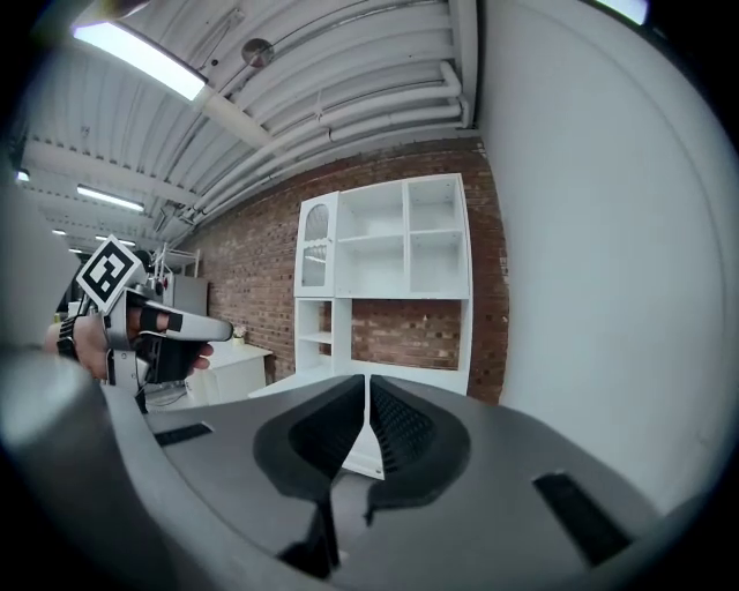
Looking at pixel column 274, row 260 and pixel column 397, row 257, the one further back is pixel column 274, row 260.
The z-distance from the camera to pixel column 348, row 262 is 1.09 m.
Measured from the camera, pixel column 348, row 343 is 1.10 m away.
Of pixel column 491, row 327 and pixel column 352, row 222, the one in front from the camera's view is pixel column 491, row 327.
